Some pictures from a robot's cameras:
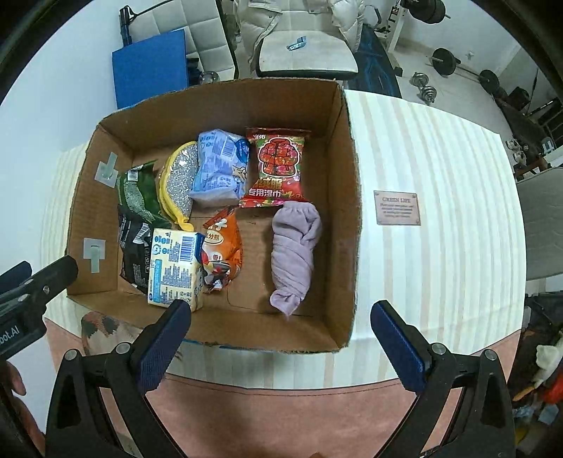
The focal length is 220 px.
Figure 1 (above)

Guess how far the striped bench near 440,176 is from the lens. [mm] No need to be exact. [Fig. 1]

274

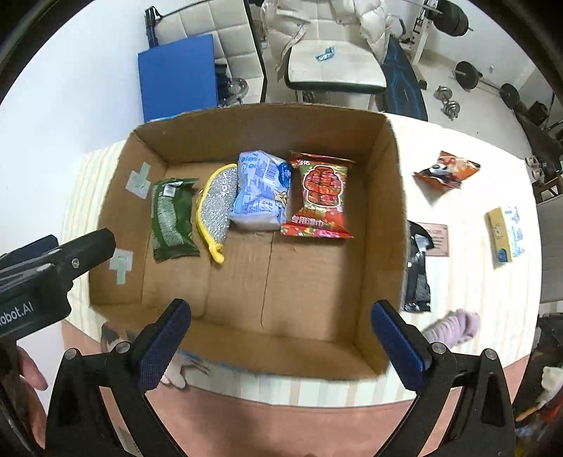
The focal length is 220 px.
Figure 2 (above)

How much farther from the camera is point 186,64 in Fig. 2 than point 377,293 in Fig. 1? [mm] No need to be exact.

264

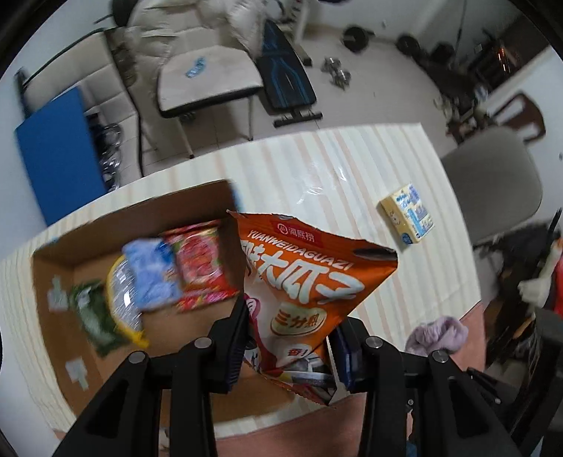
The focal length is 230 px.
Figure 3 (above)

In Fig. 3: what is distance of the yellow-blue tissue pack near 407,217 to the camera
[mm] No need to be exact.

336

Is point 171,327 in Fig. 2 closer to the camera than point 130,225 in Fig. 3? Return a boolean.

true

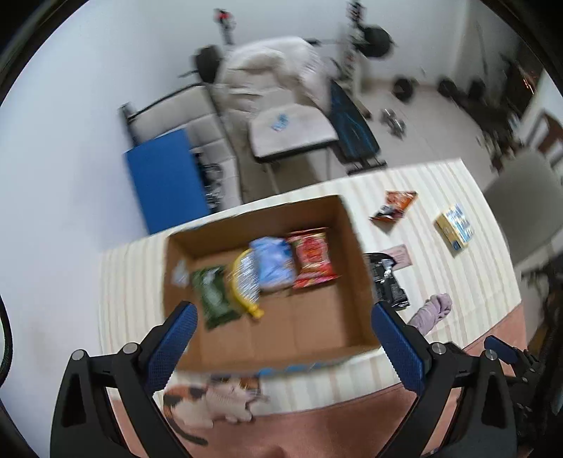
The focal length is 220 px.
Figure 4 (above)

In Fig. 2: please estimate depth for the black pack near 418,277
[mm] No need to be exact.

234

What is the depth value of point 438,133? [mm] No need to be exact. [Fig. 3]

1476

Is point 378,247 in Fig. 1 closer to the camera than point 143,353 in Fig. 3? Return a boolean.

false

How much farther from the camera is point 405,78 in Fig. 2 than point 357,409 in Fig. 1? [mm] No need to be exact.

701

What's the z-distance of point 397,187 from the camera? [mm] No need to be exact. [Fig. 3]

400

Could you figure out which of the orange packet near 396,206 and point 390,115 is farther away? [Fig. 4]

point 390,115

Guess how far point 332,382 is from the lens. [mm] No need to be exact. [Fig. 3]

78

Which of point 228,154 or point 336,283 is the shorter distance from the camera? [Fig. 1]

point 336,283

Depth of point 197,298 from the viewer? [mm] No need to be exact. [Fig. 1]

241

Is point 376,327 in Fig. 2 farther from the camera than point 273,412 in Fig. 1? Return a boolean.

false

